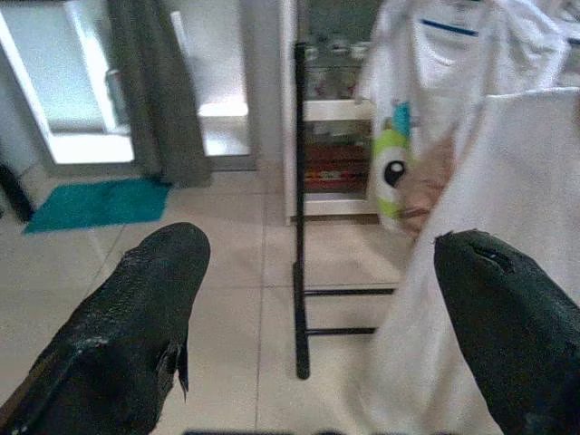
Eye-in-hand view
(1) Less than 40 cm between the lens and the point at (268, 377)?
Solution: nope
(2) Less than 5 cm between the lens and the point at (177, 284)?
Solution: nope
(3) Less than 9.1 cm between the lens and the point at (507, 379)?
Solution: yep
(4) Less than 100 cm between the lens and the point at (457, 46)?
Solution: yep
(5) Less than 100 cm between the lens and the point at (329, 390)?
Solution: yep
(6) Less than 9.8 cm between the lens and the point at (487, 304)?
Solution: yep
